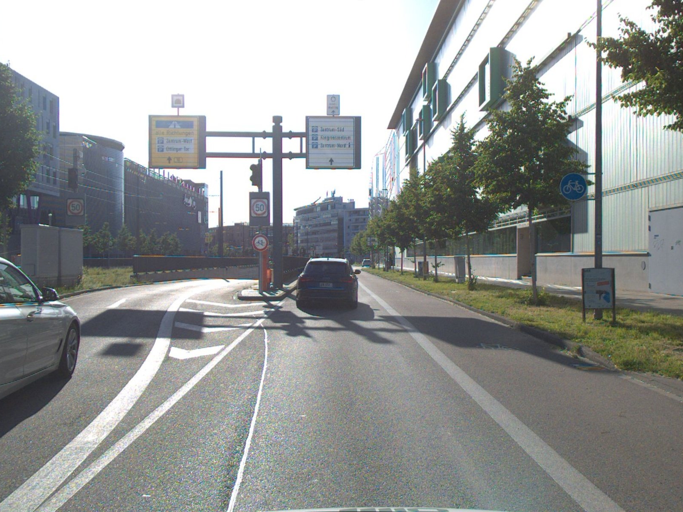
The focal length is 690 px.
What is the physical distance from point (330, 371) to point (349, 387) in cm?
116

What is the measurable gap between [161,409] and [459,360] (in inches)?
202

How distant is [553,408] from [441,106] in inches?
2454

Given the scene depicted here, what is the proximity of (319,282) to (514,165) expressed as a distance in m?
6.48

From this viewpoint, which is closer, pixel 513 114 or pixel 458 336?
pixel 458 336

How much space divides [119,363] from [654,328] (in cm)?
988

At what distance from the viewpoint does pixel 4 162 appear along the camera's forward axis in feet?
66.9

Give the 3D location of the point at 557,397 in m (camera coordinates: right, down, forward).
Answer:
(2.46, 1.53, 7.81)

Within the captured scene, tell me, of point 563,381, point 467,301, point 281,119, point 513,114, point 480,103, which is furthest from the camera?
point 480,103

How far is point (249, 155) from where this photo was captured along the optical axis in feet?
105

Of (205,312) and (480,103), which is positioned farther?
(480,103)

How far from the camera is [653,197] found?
77.4ft

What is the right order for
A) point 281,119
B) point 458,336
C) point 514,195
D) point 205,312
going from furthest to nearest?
point 281,119 → point 514,195 → point 205,312 → point 458,336

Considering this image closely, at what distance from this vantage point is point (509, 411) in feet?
23.2

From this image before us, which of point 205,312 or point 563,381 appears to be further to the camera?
point 205,312

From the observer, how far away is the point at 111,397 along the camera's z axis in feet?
24.4

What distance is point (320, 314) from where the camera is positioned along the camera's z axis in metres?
18.0

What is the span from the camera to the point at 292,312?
60.9 ft

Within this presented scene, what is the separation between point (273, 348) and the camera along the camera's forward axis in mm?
11444

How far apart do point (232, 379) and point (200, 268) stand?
5272 centimetres

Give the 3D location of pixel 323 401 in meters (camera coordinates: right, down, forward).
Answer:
(-0.19, 1.47, 7.33)

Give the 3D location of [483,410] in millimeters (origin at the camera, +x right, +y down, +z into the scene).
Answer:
(1464, 1527, 7110)

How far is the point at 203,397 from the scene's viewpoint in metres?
7.49
